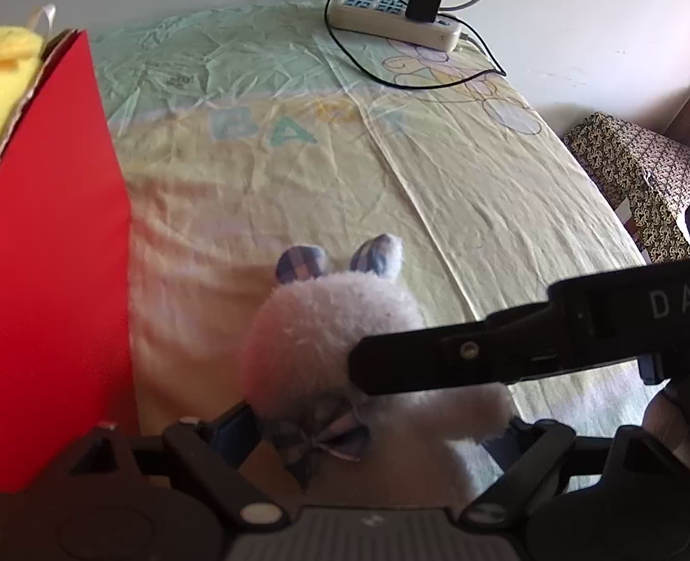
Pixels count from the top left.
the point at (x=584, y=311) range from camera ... 6.7 cm
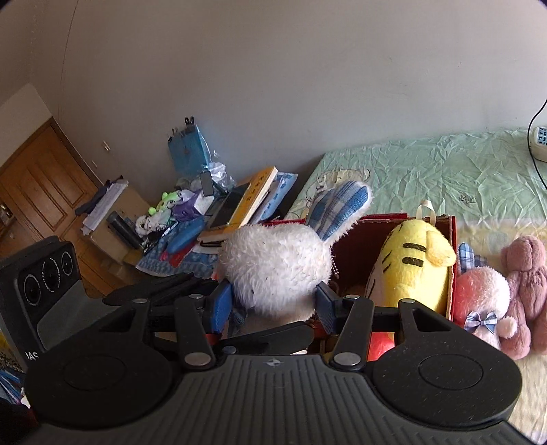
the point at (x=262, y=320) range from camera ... 13.1 cm
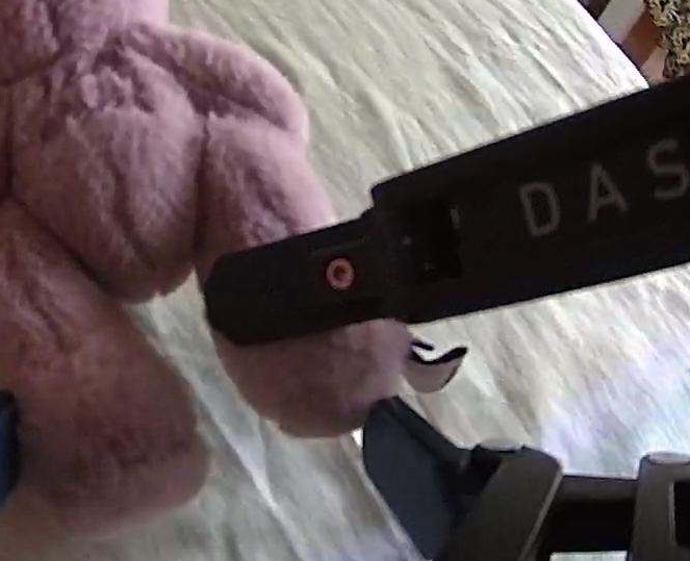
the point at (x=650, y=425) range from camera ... 21.8 cm
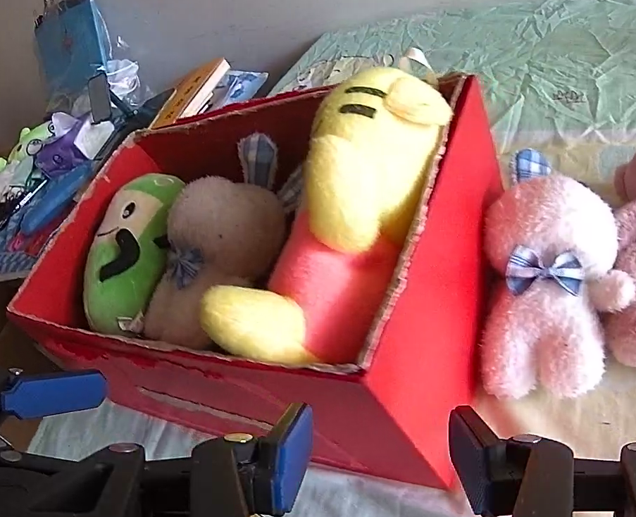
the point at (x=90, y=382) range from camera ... 22.2 cm
